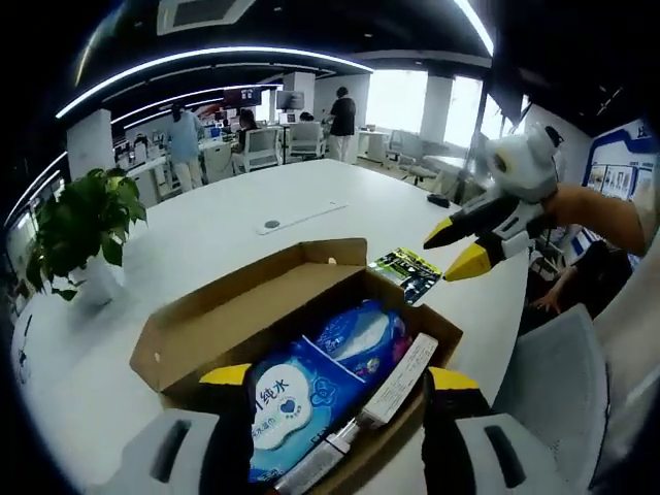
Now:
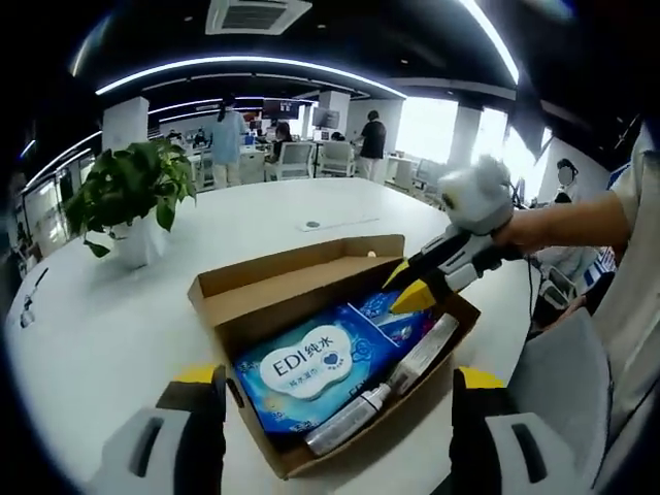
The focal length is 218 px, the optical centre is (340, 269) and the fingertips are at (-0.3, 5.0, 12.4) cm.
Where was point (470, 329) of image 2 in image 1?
[452, 351]
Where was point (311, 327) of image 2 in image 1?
[264, 369]
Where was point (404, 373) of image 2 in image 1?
[370, 418]
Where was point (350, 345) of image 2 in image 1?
[308, 388]
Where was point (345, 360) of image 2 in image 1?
[303, 407]
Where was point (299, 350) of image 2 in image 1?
[254, 397]
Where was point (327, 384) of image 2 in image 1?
[287, 433]
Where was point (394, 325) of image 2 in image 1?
[357, 357]
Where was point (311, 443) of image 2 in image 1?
[279, 489]
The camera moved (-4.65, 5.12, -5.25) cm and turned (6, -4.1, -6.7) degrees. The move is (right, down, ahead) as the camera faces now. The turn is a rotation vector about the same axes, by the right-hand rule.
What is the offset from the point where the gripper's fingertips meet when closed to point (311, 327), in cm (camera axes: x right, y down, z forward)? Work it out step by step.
Match in image 1: (264, 369)
Lens distortion: too large to triangulate
Depth by eye ≈ 26.0 cm
Right of the camera ≈ -3.5 cm
Down from the camera ≈ 7.2 cm
Offset = (right, down, depth) - fingertips = (-3.5, 7.2, 26.0) - (-0.3, 5.0, 12.4) = (-3.2, 2.2, 13.6) cm
Would the fingertips close on that exact spot? no
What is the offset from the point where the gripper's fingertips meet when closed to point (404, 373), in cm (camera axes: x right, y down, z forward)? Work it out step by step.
Match in image 1: (370, 418)
Lens distortion: too large to triangulate
Depth by eye ≈ 20.6 cm
Right of the camera ≈ 6.9 cm
Down from the camera ≈ 11.1 cm
Offset = (right, down, depth) - fingertips = (6.9, 11.1, 20.6) - (-0.3, 5.0, 12.4) = (7.2, 6.1, 8.2) cm
Would the fingertips close on that exact spot? no
